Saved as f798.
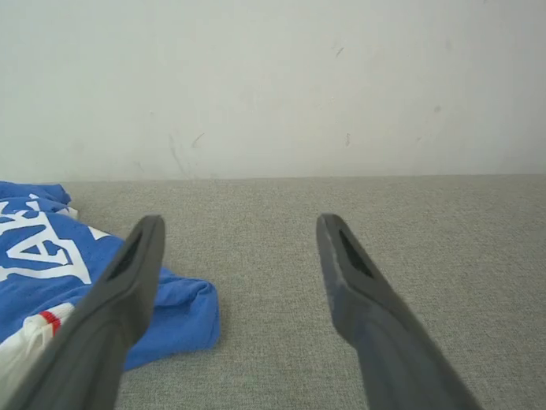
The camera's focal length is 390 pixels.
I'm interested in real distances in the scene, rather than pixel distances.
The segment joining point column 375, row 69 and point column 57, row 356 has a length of 53.4 cm.
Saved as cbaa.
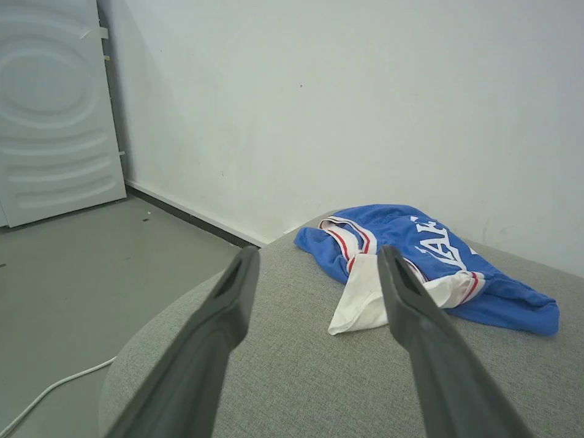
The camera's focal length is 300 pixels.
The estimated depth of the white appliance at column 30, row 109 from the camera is 106.3 cm.
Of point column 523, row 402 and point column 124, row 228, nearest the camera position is point column 523, row 402.
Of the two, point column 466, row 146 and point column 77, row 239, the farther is point column 77, row 239.
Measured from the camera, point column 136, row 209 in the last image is 139.2 cm away.
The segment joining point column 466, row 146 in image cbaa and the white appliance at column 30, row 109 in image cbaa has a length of 132.9 cm.
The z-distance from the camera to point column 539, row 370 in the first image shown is 25.2 cm.
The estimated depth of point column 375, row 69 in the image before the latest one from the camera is 52.3 cm.
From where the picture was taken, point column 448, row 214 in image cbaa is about 64.6 cm away.
